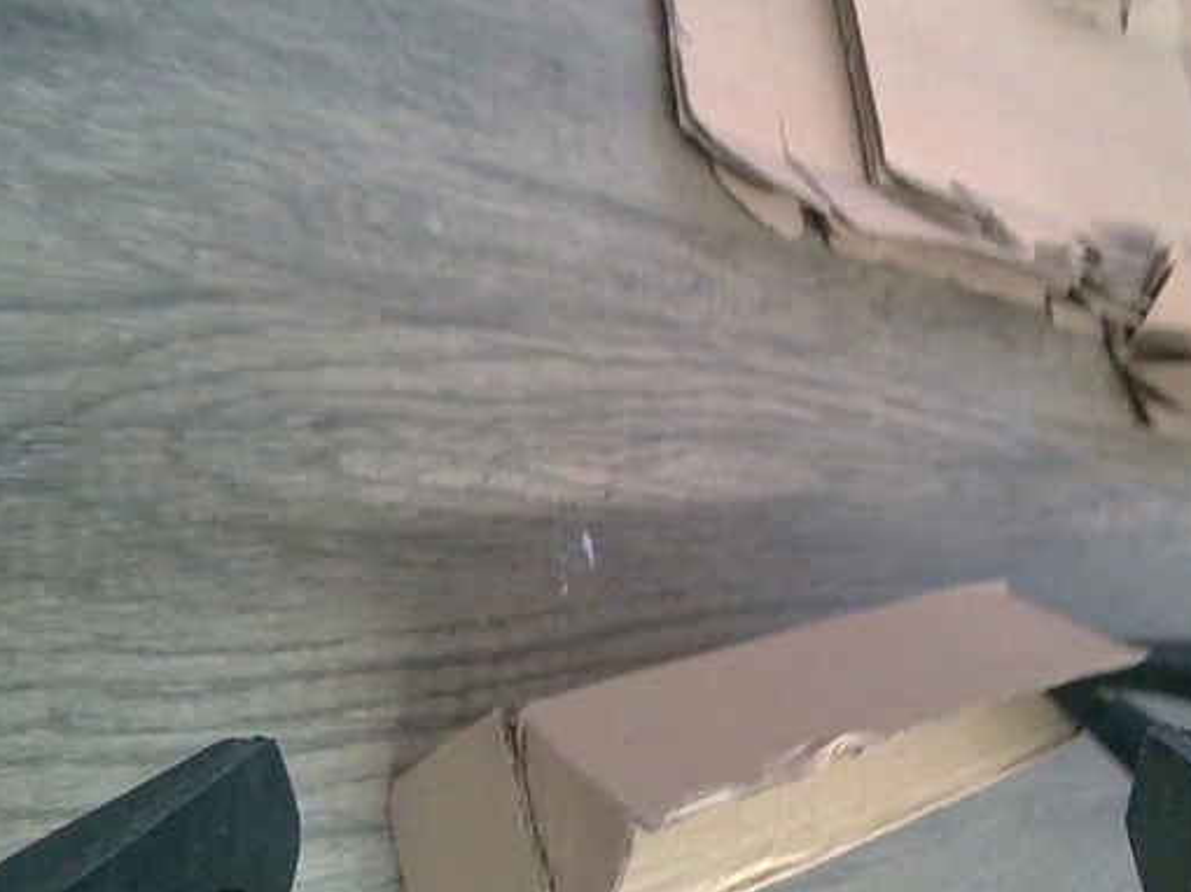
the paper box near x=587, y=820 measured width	2.1 in
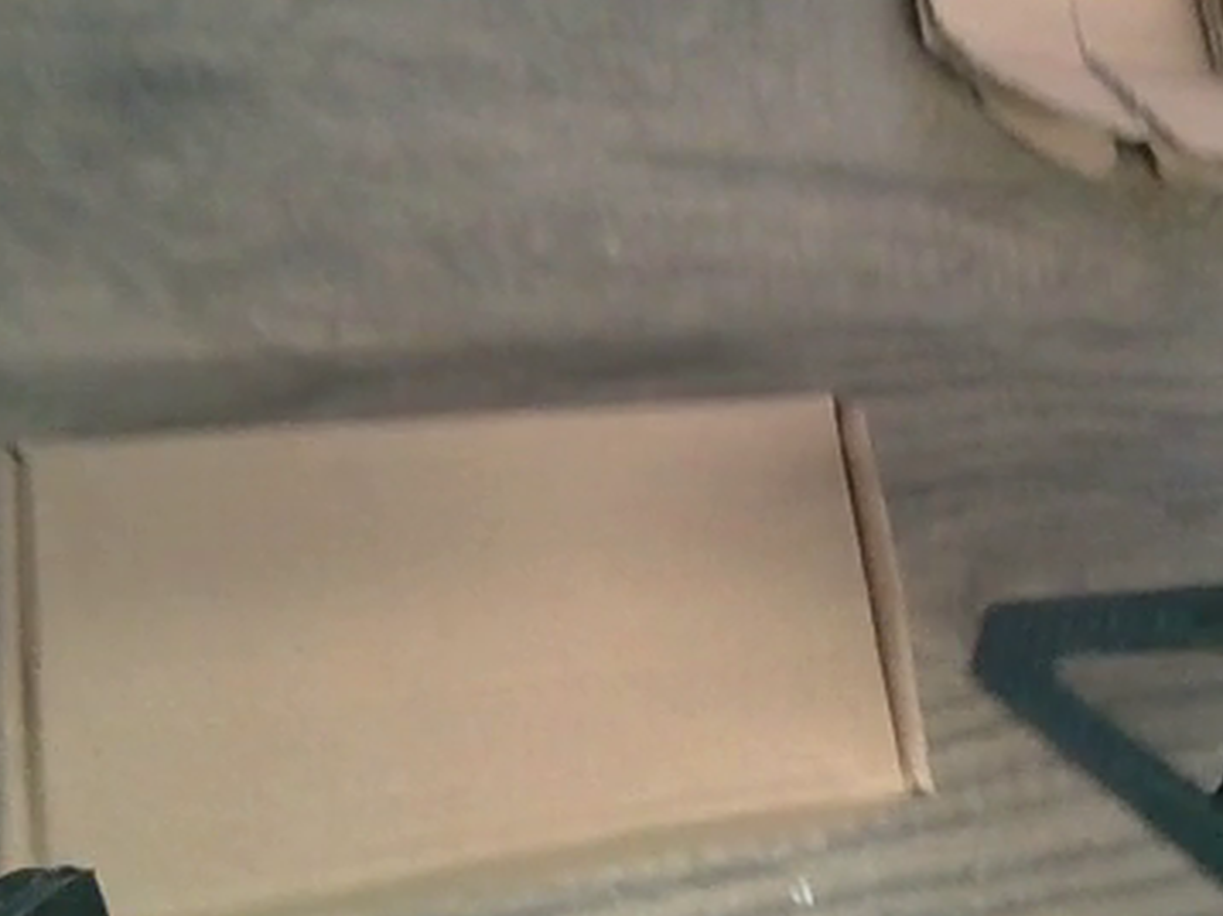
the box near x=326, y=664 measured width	3.7 in
